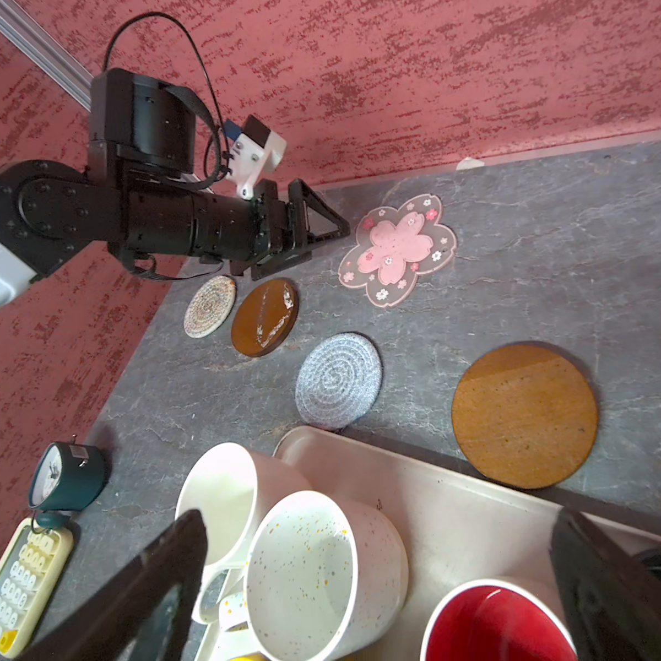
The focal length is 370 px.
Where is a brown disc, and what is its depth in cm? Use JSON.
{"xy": [525, 405], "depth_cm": 29.9}
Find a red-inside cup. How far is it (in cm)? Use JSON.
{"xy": [492, 625], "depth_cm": 24.6}
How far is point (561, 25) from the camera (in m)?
0.333
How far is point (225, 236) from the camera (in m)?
0.339
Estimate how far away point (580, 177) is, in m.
0.381
